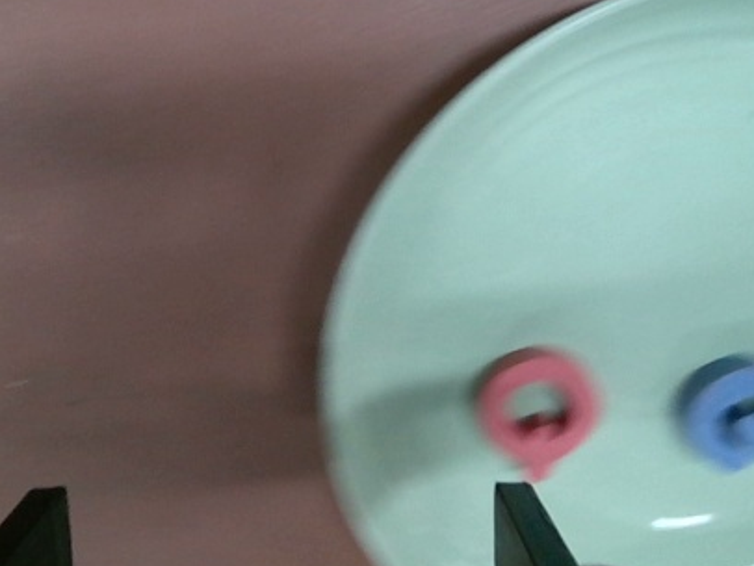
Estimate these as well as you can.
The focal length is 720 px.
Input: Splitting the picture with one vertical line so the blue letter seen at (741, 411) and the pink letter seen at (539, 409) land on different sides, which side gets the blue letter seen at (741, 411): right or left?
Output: Right.
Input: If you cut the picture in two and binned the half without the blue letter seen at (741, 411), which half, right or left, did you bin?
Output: Left.
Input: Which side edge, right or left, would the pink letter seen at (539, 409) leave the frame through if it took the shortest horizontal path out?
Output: Right.
